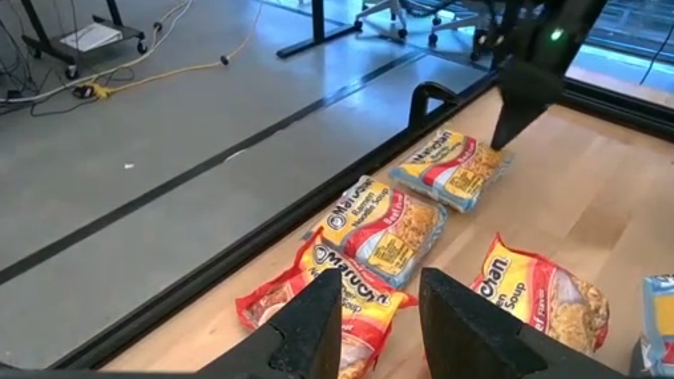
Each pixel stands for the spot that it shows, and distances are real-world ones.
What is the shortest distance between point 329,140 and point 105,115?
126.6cm

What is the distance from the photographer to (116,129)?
2.28 m

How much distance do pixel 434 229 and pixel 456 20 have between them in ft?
9.91

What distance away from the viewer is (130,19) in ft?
11.44

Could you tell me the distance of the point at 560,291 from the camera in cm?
35.9

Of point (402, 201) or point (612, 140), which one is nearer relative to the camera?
point (402, 201)

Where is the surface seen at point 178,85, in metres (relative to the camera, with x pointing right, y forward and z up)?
(-0.967, 2.659, 0.632)

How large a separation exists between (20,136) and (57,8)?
153.6 centimetres

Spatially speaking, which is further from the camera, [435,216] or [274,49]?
[274,49]

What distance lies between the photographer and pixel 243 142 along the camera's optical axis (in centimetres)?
217.8

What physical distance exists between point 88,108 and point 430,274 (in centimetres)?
278.7

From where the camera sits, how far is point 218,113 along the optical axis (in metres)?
2.40

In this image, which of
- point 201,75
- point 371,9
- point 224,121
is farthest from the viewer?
point 371,9

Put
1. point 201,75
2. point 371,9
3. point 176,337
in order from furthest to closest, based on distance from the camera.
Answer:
point 371,9
point 201,75
point 176,337

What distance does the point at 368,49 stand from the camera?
3.07 metres

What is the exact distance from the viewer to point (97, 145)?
2169 mm

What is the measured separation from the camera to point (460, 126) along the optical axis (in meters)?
0.68

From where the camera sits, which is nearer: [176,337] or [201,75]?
[176,337]

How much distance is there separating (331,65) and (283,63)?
321mm

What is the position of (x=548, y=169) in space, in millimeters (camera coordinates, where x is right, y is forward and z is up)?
(292, 591, 27)

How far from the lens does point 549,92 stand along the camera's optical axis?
0.42m

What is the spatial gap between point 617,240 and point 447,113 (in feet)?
1.01

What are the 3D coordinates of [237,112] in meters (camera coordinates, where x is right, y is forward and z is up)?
(-0.553, 2.412, 0.426)
